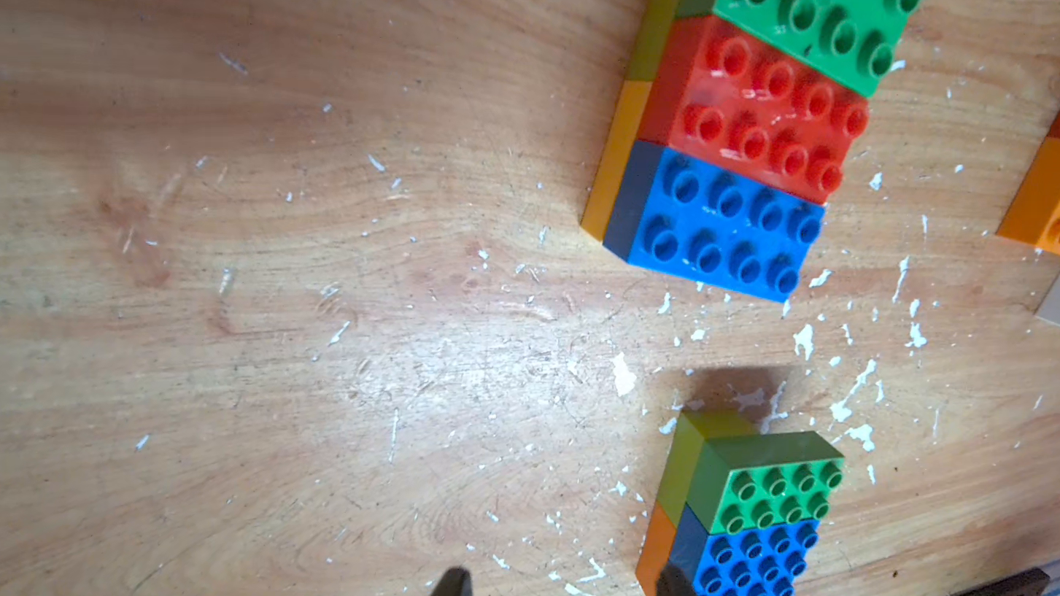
Which is at less depth: the lime brick near column 767, row 479 or the orange brick near column 1058, row 203? Use a full sentence. -> In the depth comparison of the lime brick near column 767, row 479 and the orange brick near column 1058, row 203, the closer one is the lime brick.
Give me the direct distance from the orange brick near column 1058, row 203 to the lime brick near column 767, row 479. Use a full sentence. -> A string stretched from the orange brick near column 1058, row 203 to the lime brick near column 767, row 479 would measure 195mm.
Length of the lime brick near column 767, row 479 (longest side)? Use a full sentence. -> Based on the photo, the length of the lime brick near column 767, row 479 is estimated at 69mm.
